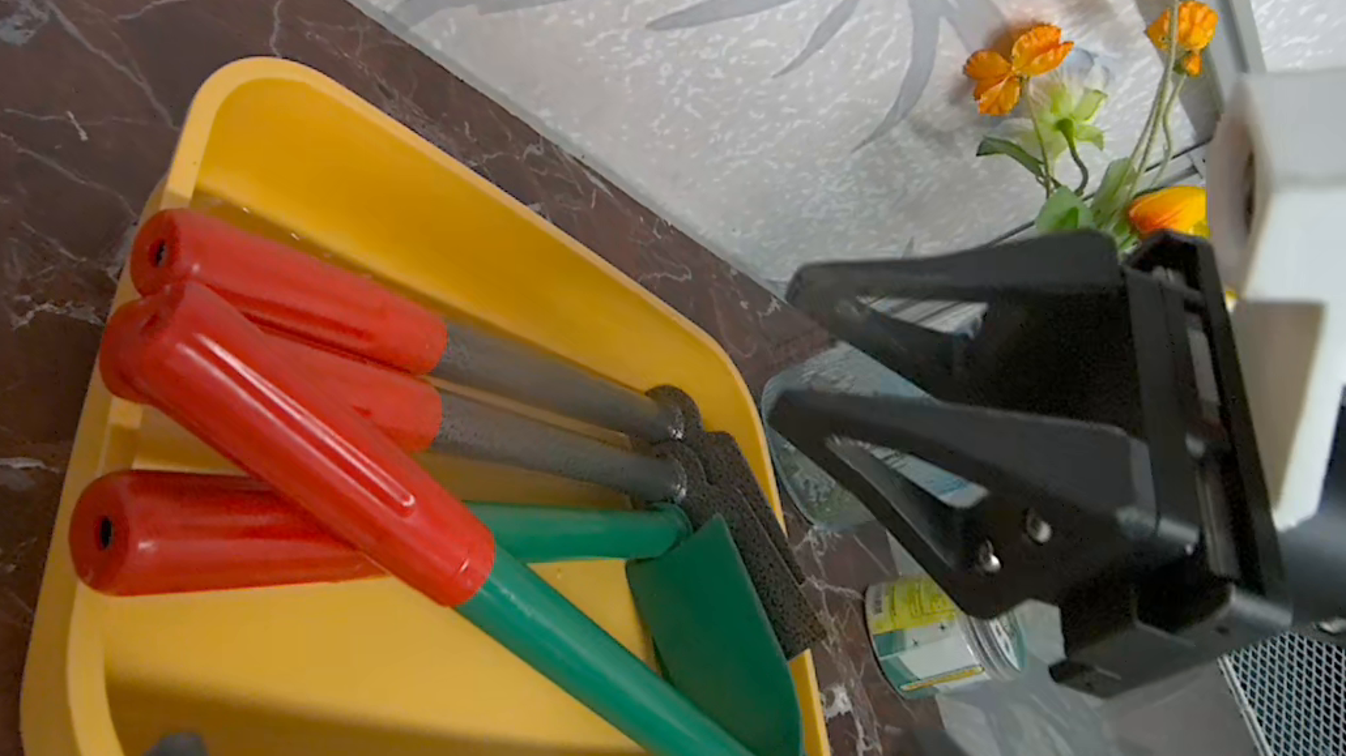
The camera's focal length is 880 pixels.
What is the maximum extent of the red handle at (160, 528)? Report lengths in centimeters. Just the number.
5.8
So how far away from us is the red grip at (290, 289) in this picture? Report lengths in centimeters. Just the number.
25.4
